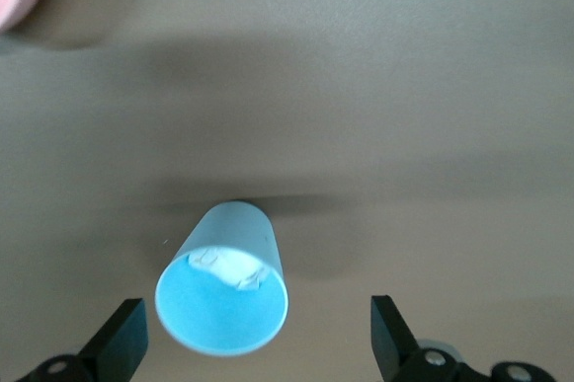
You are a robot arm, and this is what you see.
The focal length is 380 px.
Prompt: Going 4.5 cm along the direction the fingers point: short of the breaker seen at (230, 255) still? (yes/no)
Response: no breaker in view

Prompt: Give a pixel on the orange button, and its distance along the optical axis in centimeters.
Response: not in frame

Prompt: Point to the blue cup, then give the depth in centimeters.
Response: (224, 294), 27.8 cm

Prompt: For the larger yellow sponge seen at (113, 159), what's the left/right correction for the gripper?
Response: not in view

